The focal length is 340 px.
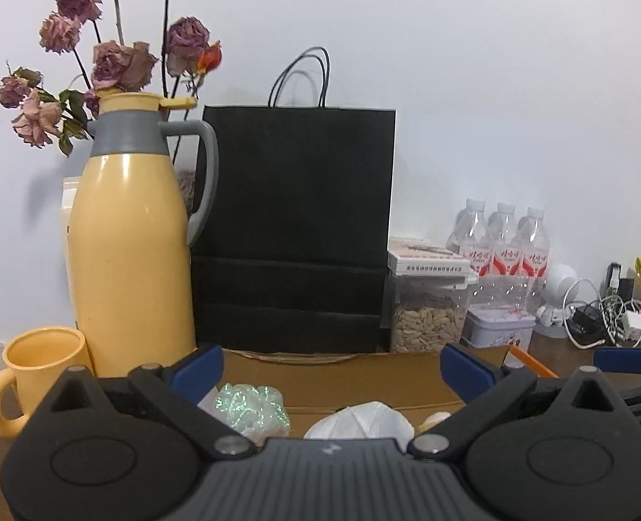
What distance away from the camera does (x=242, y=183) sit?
42.4 cm

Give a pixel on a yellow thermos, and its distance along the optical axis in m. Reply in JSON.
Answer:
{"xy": [131, 249], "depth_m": 0.282}

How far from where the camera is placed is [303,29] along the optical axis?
472 mm

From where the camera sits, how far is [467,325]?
46.9 centimetres

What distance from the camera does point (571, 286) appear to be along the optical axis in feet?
1.601

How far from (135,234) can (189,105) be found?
0.139 meters

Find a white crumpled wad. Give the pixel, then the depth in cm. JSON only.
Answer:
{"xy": [359, 420], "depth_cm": 21.5}

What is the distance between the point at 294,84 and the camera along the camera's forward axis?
494mm

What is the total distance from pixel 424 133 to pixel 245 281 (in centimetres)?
36.4

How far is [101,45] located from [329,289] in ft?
1.399

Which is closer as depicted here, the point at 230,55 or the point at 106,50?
the point at 106,50

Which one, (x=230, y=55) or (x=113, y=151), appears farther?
(x=230, y=55)

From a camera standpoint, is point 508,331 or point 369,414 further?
point 508,331

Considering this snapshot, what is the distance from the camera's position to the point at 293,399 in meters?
0.320

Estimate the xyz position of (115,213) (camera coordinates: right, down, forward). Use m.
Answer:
(-0.190, -0.043, 0.272)

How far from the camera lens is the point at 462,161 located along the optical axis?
1.718ft

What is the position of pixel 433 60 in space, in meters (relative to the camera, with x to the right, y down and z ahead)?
(0.189, -0.340, 0.485)

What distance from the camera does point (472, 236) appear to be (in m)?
0.520

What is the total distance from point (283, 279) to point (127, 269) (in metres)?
0.207
